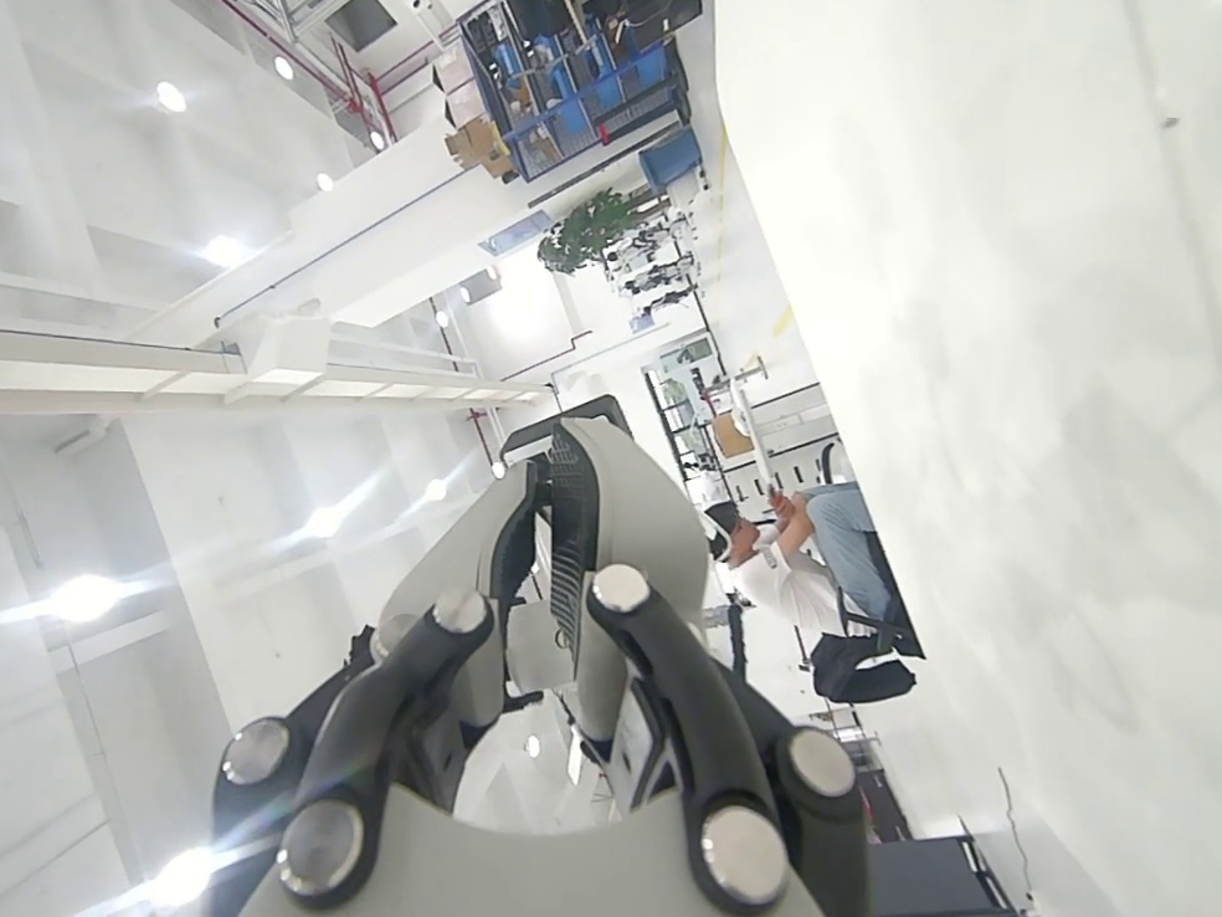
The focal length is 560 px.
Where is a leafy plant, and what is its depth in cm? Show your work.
Position in the image: (604, 219)
Edge pixels: (549, 269), (623, 199)
Span in the image = sqrt((623 - 549)^2 + (269 - 199)^2) = 102 px
Real span ≈ 100.4 cm
Distance = focal length * real span / span in the image = 560 * 100.4 / 102 = 551.2 cm
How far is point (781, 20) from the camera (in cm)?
29.6
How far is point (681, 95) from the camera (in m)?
4.406
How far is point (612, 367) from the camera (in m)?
6.824
